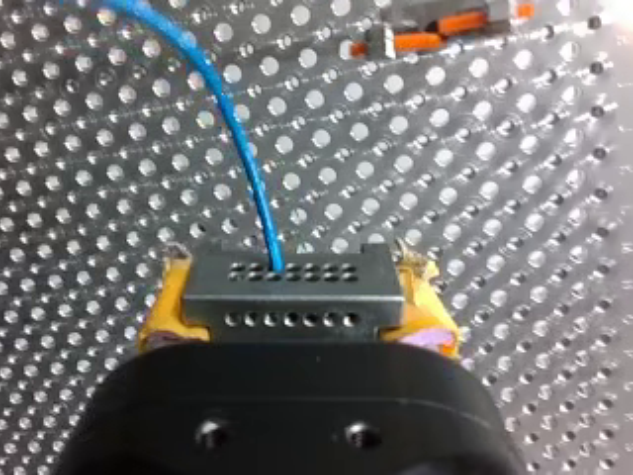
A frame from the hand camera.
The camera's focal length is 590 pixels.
Q: Report the depth value at the bench at 22,246.
[a] 116.5 cm [b] 36.0 cm [c] 209.6 cm [d] 64.8 cm
A: b
Q: Report the depth value at the connector at 289,291.
[a] 7.8 cm [b] 11.5 cm
A: b
Q: Report the depth value at pixel 6,216.
[a] 73.9 cm [b] 35.5 cm
A: b
